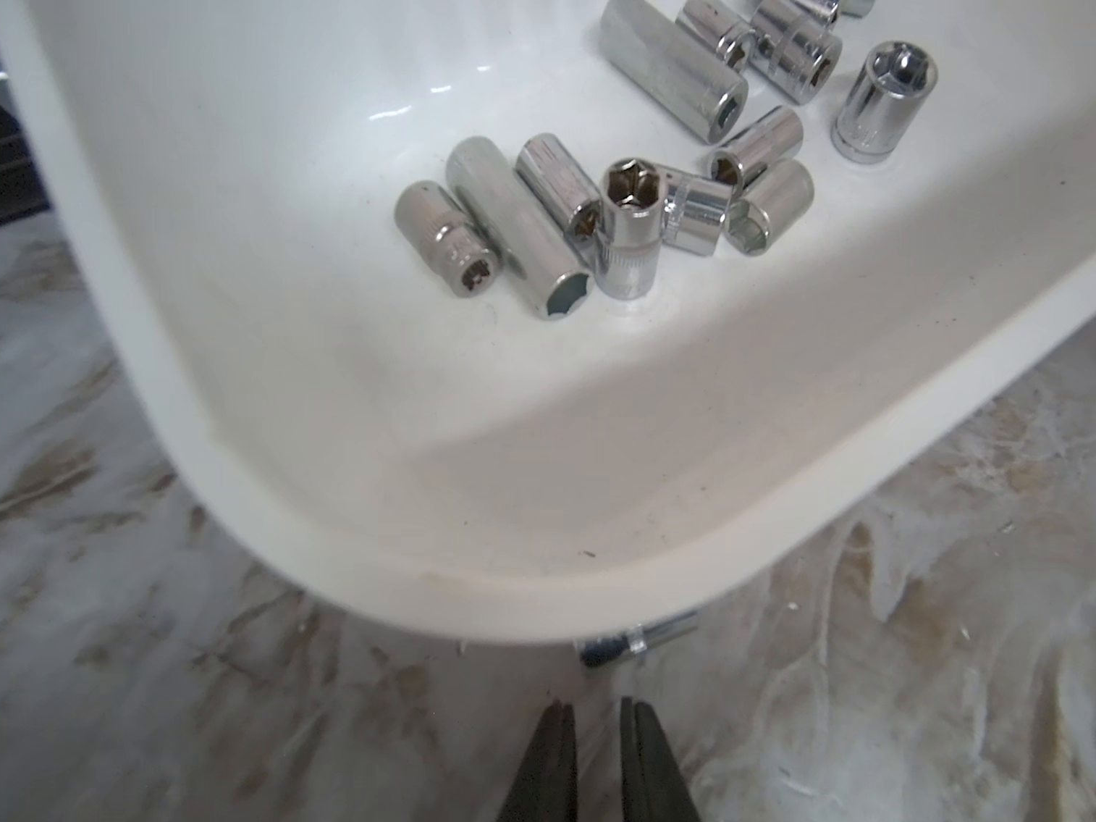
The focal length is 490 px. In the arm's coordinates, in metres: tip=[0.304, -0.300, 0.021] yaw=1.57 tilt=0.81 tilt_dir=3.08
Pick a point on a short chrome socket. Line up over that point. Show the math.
Short chrome socket: at (438, 227)
Where the gripper would land: (598, 720)
Gap right in the image ~ -0.041 m
Gap up in the image ~ 0.105 m
Image right, in the arm's axes = (cos(yaw), sin(yaw)) = (cos(1.57), sin(1.57)) = (0.001, 1.000)
Image up, in the arm's axes = (-sin(yaw), cos(yaw)) = (-1.000, 0.001)
Move = gap right * image right + gap up * image up = -0.041 * (0.001, 1.000) + 0.105 * (-1.000, 0.001) = (-0.105, -0.041) m
Goal = tip + move = (0.304, -0.300) + (-0.105, -0.041) = (0.199, -0.341) m
Distance to move = sqrt((-0.105)**2 + (-0.041)**2) = 0.113 m
Lined up to begin with (within 0.02 m)? 0.113 >= 0.02, so no
